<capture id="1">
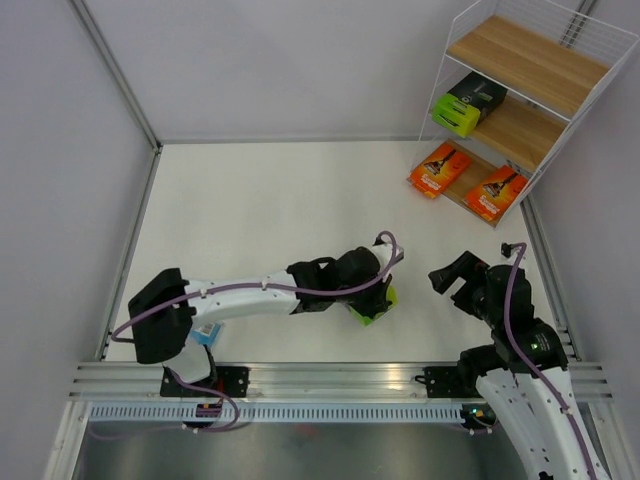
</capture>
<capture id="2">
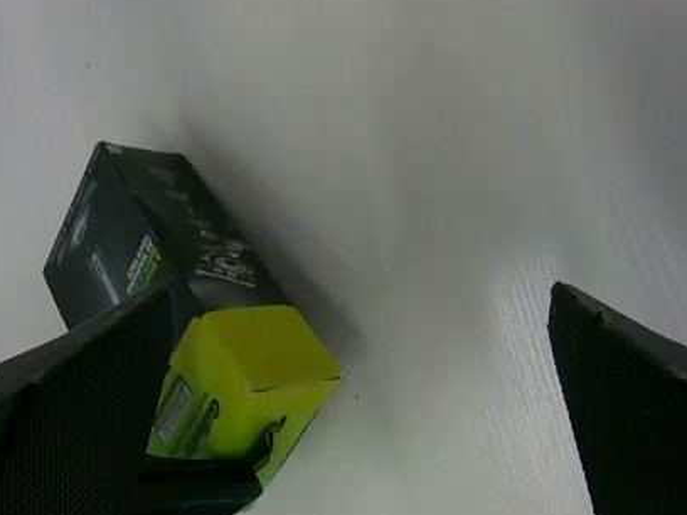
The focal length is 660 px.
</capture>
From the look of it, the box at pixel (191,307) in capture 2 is twenty-nine centimetres from the camera.
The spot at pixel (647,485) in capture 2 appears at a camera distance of ten centimetres.
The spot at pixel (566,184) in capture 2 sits twenty-seven centimetres from the camera.
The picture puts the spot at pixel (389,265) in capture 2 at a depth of thirty-two centimetres.
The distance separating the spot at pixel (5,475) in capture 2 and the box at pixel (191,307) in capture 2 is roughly twenty-one centimetres.
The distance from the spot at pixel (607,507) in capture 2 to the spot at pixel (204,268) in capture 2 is twenty-two centimetres.
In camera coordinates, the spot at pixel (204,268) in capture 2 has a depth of thirty-one centimetres.
